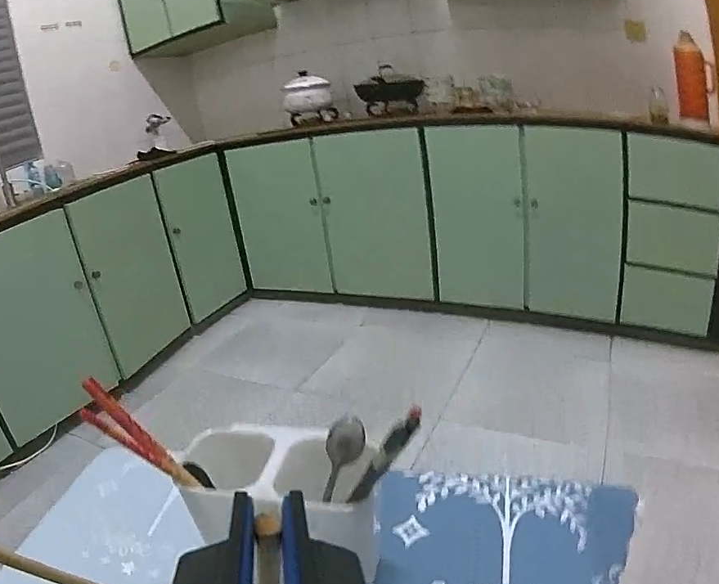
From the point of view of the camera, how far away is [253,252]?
2.330 m

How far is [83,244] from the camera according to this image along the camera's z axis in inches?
59.76

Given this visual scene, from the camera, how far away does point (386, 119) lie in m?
1.847

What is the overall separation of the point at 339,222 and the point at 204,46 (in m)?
1.373

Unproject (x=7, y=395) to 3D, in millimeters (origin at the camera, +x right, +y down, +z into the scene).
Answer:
(-1105, 291, 1280)

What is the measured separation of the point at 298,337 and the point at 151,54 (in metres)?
1.720

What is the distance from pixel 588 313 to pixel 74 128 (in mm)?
2341

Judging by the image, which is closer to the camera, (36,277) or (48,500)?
(48,500)

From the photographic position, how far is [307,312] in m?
2.197

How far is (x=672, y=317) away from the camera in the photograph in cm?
159.1

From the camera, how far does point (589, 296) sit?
1.730 metres

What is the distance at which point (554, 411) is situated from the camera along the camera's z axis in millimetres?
1371

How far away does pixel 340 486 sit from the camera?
1.176 ft

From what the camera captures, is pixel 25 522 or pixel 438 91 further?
pixel 438 91

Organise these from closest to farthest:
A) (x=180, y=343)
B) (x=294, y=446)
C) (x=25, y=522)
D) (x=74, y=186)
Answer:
1. (x=294, y=446)
2. (x=25, y=522)
3. (x=74, y=186)
4. (x=180, y=343)

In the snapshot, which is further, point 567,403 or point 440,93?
point 440,93

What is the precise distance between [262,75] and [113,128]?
83.1 centimetres

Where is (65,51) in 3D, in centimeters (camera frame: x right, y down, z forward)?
(-131.2, -124.4, 192.2)

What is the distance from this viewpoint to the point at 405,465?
122.9cm

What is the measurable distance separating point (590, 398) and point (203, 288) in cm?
159.9

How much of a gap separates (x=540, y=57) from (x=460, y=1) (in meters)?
0.420

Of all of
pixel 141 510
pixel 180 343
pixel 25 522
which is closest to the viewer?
pixel 141 510

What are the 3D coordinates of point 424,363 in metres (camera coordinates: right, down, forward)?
(0.225, 0.237, 1.690)
